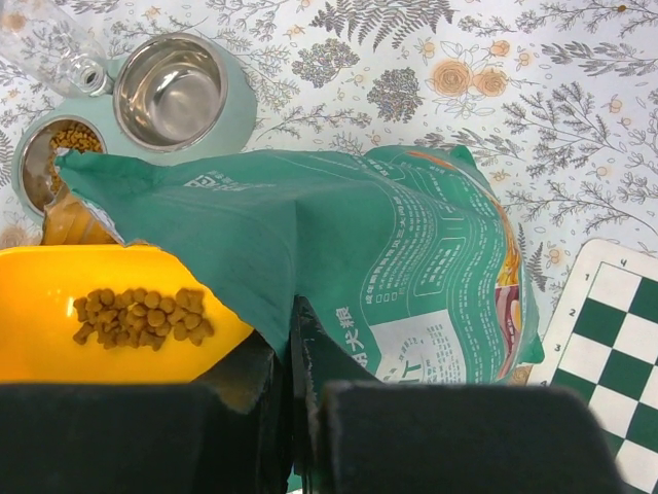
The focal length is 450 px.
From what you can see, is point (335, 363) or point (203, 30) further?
point (203, 30)

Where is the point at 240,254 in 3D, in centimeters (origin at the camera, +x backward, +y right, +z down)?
(-11.7, -2.4, 0.2)

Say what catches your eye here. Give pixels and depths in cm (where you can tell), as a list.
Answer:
- green pet food bag (345, 247): 15.6 cm
- scoop (47, 314): 17.0 cm
- pale green double feeder (238, 102): 47.6 cm
- clear plastic bottle (27, 37)

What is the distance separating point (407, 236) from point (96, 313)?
0.415 feet

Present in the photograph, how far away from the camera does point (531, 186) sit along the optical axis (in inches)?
18.45

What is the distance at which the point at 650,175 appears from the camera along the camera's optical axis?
45.7 centimetres

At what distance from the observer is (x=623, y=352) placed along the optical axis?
1.451 ft

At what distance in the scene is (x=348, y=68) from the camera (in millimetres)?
504

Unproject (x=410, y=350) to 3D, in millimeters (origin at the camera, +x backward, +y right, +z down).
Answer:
(-178, 32, 41)

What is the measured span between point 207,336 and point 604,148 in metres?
0.46

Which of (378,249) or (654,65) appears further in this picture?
(654,65)

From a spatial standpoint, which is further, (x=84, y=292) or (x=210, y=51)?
(x=210, y=51)

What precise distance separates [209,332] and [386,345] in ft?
0.22

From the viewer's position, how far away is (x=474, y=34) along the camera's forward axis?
49.1 centimetres

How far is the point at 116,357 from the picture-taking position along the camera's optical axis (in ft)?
0.56

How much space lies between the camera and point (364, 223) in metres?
0.16

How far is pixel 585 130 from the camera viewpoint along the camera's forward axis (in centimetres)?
46.8

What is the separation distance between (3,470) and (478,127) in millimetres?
506
